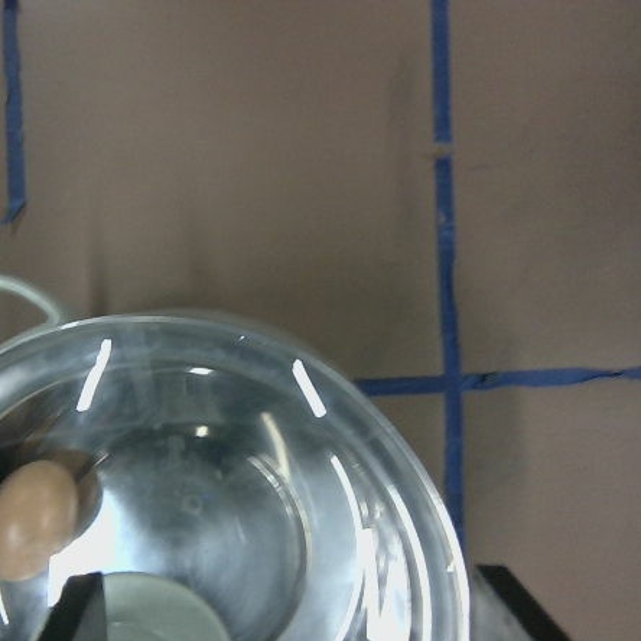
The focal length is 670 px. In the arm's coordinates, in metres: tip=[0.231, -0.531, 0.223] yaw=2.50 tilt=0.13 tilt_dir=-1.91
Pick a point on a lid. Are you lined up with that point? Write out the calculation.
Lid: pixel (191, 454)
Spot straight below the gripper: (273, 471)
Gap right in the image: about -0.043 m
Gap up in the image: about 0.009 m
Image right, in the arm's axes = (cos(yaw), sin(yaw)) = (cos(2.50), sin(2.50)) = (-0.801, 0.598)
Image up, in the arm's axes = (-sin(yaw), cos(yaw)) = (-0.598, -0.801)
Move = gap right * image right + gap up * image up = -0.043 * (-0.801, 0.598) + 0.009 * (-0.598, -0.801) = (0.029, -0.033) m
Target = tip + move = (0.231, -0.531) + (0.029, -0.033) = (0.260, -0.564) m
Length of the move = sqrt(0.029^2 + (-0.033)^2) = 0.044 m
Lined up (within 0.02 m)? 0.044 >= 0.02, so no
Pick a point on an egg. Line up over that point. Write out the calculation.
Egg: pixel (33, 508)
Spot straight below the gripper: (273, 471)
Gap right in the image: about -0.113 m
Gap up in the image: about -0.011 m
Image right, in the arm's axes = (cos(yaw), sin(yaw)) = (cos(2.50), sin(2.50)) = (-0.801, 0.598)
Image up, in the arm's axes = (-sin(yaw), cos(yaw)) = (-0.598, -0.801)
Move = gap right * image right + gap up * image up = -0.113 * (-0.801, 0.598) + (-0.011) * (-0.598, -0.801) = (0.097, -0.059) m
Target = tip + move = (0.231, -0.531) + (0.097, -0.059) = (0.328, -0.590) m
Length of the move = sqrt(0.097^2 + (-0.059)^2) = 0.114 m
Lined up already (within 0.02 m)? 0.114 >= 0.02, so no
